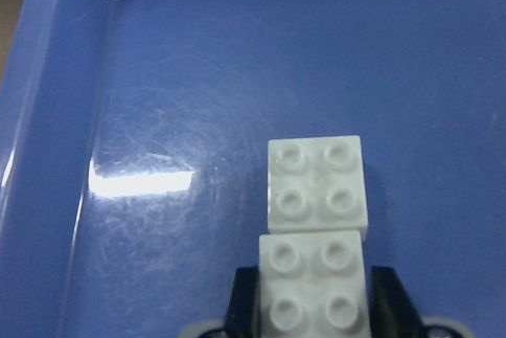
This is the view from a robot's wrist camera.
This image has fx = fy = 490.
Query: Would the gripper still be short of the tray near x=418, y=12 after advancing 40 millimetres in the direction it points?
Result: yes
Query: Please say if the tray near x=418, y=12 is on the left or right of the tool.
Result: The answer is right.
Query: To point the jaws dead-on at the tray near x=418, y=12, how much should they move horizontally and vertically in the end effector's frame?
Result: Go 50 millimetres to the right and 99 millimetres up.
